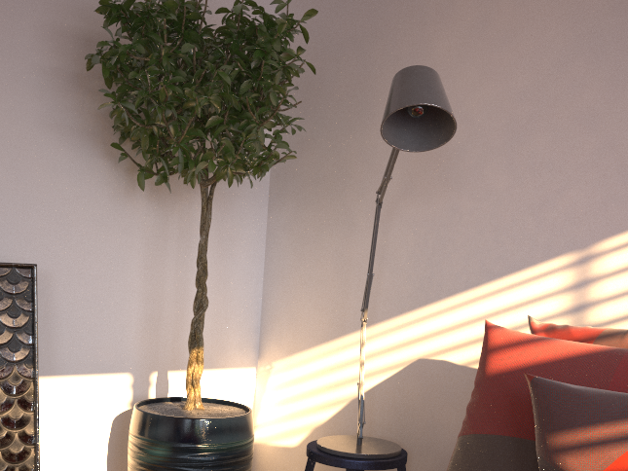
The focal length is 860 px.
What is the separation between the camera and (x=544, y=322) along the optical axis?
2434 millimetres

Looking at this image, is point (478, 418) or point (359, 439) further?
point (359, 439)

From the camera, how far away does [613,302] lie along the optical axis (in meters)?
2.44

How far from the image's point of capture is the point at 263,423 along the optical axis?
359 cm

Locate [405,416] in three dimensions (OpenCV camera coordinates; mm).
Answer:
(324, 641, 2997)

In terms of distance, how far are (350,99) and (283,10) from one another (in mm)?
587

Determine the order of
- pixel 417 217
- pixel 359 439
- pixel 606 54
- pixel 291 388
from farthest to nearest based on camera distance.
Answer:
pixel 291 388, pixel 417 217, pixel 359 439, pixel 606 54

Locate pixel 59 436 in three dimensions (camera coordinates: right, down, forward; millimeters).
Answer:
(-915, 721, 3053)

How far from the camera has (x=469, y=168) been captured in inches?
113

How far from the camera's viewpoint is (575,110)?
2593mm

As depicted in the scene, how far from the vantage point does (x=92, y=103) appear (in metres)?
3.13

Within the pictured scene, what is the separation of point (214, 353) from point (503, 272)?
4.31ft

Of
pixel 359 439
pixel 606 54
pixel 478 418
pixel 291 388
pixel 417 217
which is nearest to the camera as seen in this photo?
pixel 478 418

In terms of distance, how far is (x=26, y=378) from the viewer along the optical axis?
2.76 metres

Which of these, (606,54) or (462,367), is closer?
(606,54)

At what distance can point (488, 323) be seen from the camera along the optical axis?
7.08ft

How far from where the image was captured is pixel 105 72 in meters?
2.75

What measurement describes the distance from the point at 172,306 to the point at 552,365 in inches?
70.9

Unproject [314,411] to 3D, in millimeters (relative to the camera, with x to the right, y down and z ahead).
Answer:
(3, 692, 3353)

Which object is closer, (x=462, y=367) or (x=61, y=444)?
(x=462, y=367)

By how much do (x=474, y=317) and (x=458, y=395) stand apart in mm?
269

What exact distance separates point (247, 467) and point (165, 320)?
72 centimetres

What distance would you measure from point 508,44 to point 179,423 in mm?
1611
